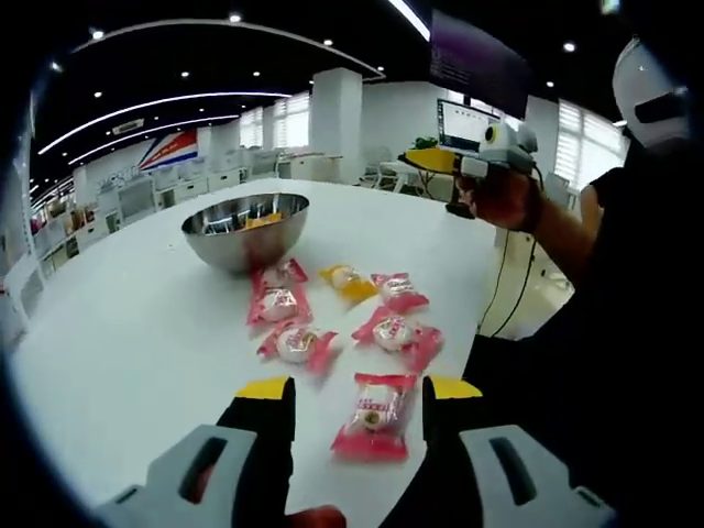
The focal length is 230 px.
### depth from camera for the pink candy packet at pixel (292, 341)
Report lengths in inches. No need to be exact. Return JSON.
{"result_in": 7}

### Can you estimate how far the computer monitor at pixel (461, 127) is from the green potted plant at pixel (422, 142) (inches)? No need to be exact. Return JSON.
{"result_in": 80}

